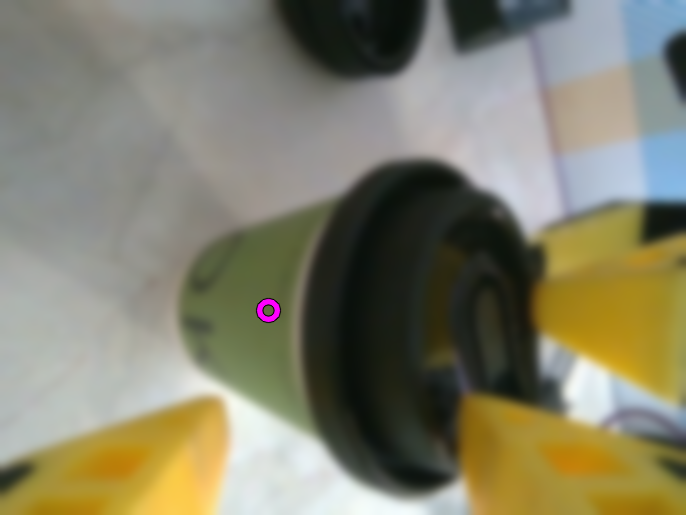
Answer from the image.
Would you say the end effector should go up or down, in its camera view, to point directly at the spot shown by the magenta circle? up
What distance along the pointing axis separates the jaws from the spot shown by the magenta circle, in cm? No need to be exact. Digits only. 2
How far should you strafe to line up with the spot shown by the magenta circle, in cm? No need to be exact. left by 2
